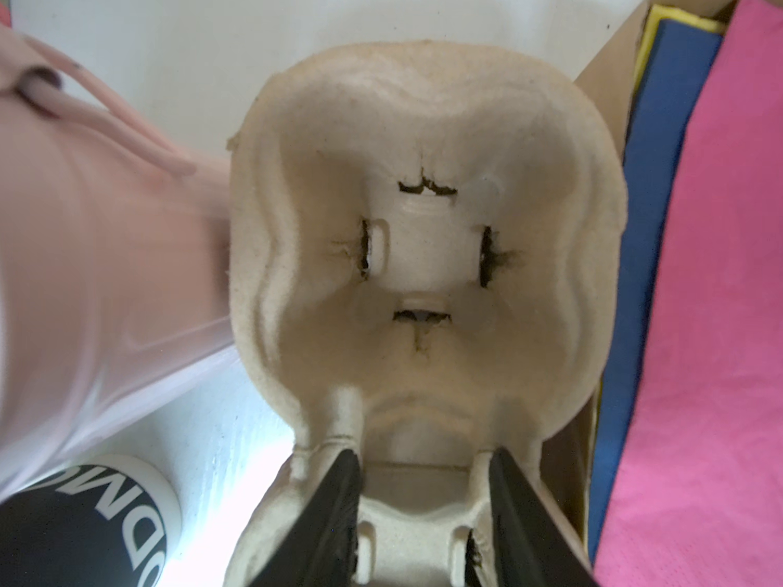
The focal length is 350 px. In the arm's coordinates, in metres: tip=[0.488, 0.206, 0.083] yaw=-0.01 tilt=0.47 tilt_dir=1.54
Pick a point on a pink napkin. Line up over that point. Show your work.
Pink napkin: at (764, 487)
Where the gripper would land: (416, 391)
Gap right in the image ~ 0.106 m
Gap up in the image ~ -0.009 m
Image right, in the arm's axes = (cos(yaw), sin(yaw)) = (cos(-0.01), sin(-0.01)) = (1.000, -0.010)
Image up, in the arm's axes = (-sin(yaw), cos(yaw)) = (0.010, 1.000)
Move = gap right * image right + gap up * image up = 0.106 * (1.000, -0.010) + (-0.009) * (0.010, 1.000) = (0.106, -0.010) m
Goal = tip + move = (0.488, 0.206) + (0.106, -0.010) = (0.594, 0.196) m
Length of the move = sqrt(0.106**2 + (-0.010)**2) = 0.106 m
Lined up to begin with (within 0.02 m)? 0.106 >= 0.02, so no
